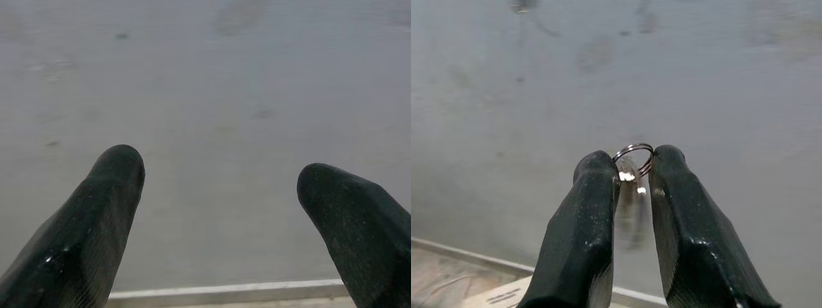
> Who's farther from the camera here, pixel [554, 10] or pixel [657, 165]?
Pixel [554, 10].
> Which is closer: pixel [638, 15], pixel [538, 73]?
Pixel [638, 15].
> From this vantage point, how far off is pixel [665, 273]? Write numbers in words.
Seven centimetres.
> Need depth of pixel [765, 98] from the camera. Write numbers in words.
Thirty-seven centimetres.
> What's the camera's distance to pixel [592, 14]? Write numbers in words.
Thirty-nine centimetres.
